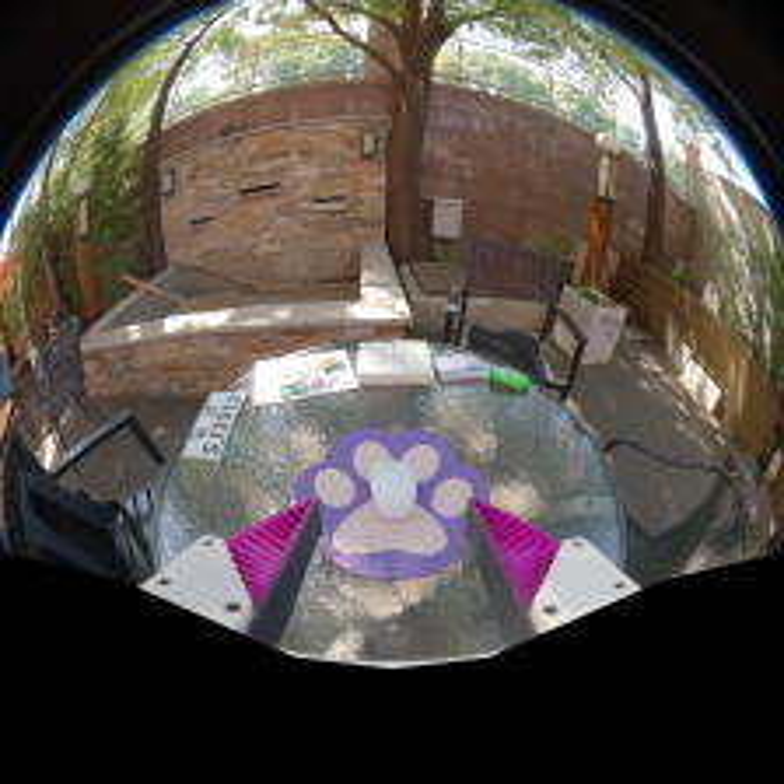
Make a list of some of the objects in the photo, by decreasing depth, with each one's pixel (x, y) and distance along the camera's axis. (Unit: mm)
- white electrical box: [446, 222]; 2875 mm
- wooden lamp post: [600, 225]; 1883 mm
- white planter box: [600, 320]; 1868 mm
- black metal chair: [495, 267]; 1373 mm
- white book: [463, 365]; 647 mm
- white book: [393, 362]; 629 mm
- green packet: [509, 379]; 621 mm
- white printed paper: [208, 439]; 470 mm
- white computer mouse: [390, 481]; 381 mm
- purple paw mouse pad: [355, 533]; 366 mm

